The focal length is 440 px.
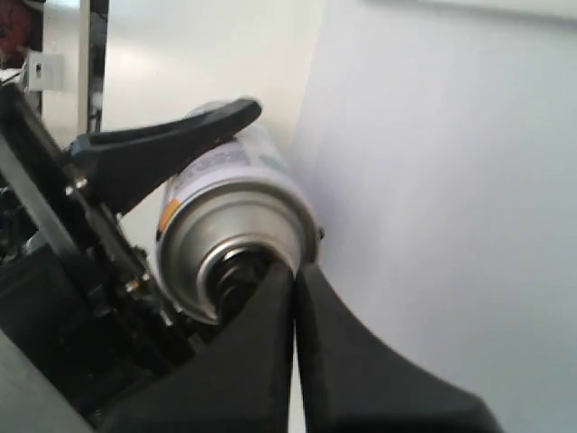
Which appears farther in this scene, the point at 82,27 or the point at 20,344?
the point at 82,27

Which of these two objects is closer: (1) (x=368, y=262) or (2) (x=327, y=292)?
(2) (x=327, y=292)

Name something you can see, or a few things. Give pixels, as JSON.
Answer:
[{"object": "nozzle", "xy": [237, 270]}]

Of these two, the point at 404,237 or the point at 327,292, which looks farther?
the point at 404,237

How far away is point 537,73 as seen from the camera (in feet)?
0.520

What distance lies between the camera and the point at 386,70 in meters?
0.218

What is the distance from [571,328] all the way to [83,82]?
4.449ft

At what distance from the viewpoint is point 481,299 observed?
0.581 feet

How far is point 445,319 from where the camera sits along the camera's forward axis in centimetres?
19.1

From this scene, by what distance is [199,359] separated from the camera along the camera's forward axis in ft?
0.233

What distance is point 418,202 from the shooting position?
0.664 ft

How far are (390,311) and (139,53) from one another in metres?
0.493

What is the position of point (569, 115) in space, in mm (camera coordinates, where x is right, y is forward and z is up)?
(94, 150, 27)

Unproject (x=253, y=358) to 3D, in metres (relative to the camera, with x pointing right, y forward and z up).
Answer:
(-0.005, 0.071, -0.026)

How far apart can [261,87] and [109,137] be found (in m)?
0.140

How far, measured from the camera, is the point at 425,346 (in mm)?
199

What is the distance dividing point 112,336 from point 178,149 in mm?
80

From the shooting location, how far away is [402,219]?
210mm
